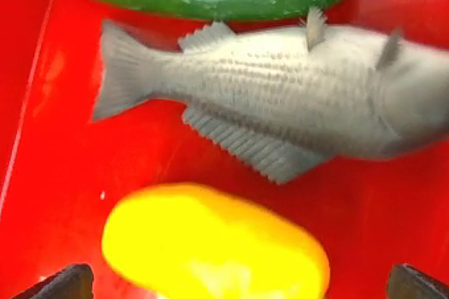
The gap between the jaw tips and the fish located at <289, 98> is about 125 millimeters.
